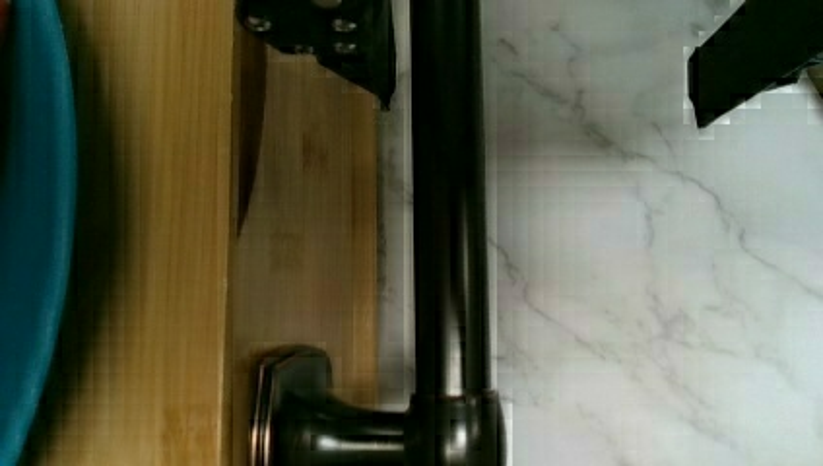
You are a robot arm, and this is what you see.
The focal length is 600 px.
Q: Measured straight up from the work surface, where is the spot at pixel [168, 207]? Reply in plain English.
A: The spot at pixel [168, 207] is 5.2 inches above the work surface.
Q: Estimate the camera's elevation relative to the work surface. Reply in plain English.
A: The lens's height over the work surface is 10.0 inches.
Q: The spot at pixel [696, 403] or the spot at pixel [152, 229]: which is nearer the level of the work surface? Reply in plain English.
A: The one that's lower is the spot at pixel [696, 403].
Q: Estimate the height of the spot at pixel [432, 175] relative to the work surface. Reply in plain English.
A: Relative to the work surface, the height of the spot at pixel [432, 175] is 3.5 inches.
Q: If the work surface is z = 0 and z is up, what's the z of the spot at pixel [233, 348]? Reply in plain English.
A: The spot at pixel [233, 348] is 4.9 inches above the work surface.
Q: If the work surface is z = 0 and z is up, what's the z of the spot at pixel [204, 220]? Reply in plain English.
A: The spot at pixel [204, 220] is 5.2 inches above the work surface.
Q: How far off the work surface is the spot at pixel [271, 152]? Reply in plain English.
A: The spot at pixel [271, 152] is 4.0 inches above the work surface.
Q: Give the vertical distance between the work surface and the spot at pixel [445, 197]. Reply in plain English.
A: The spot at pixel [445, 197] is 3.6 inches above the work surface.
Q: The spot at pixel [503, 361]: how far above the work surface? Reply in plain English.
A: Measured up from the work surface, the spot at pixel [503, 361] is at 0.0 inches.
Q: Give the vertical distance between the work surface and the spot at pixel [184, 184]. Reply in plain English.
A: Measured up from the work surface, the spot at pixel [184, 184] is at 5.2 inches.
